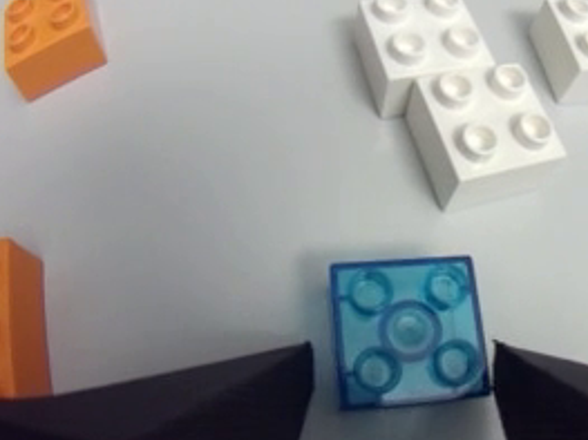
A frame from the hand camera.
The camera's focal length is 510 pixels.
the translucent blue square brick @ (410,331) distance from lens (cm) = 10.0
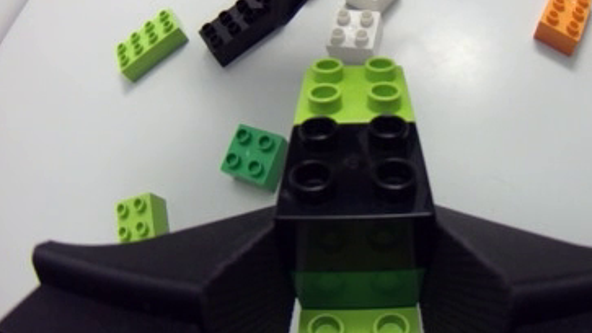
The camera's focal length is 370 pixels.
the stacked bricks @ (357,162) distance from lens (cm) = 8.4
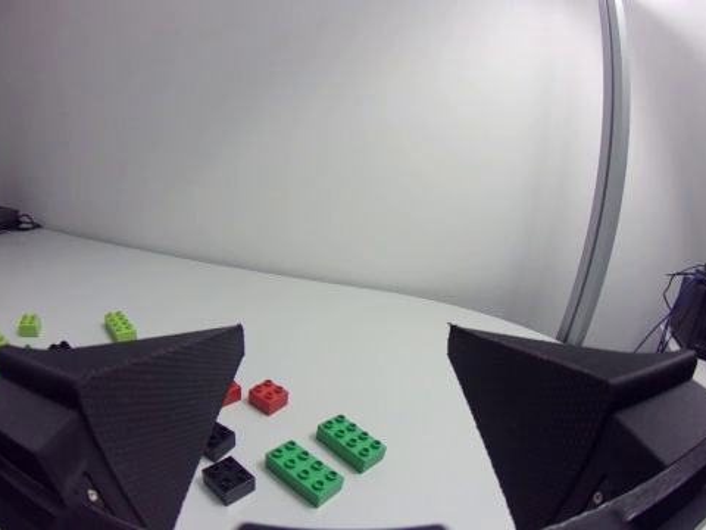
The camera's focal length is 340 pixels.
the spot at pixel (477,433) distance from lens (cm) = 33.4
